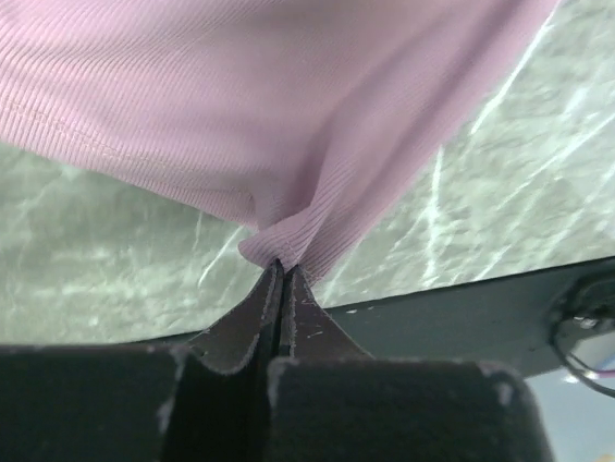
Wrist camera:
Check whether the distance from the camera to the spot at pixel (22, 135) is below 60 mm. True or false? -> False.
What is the depth value of the spot at pixel (393, 97)? -> Depth: 181 mm.
Ranking the spot at pixel (575, 181) and the spot at pixel (207, 289) by distance from the camera, which comes out farther? -> The spot at pixel (575, 181) is more distant.
Depth to the spot at pixel (162, 93), please. -> The camera is 147 mm from the spot at pixel (162, 93).
For this image, determine the depth of the spot at pixel (12, 182). -> The camera is 149 mm from the spot at pixel (12, 182).
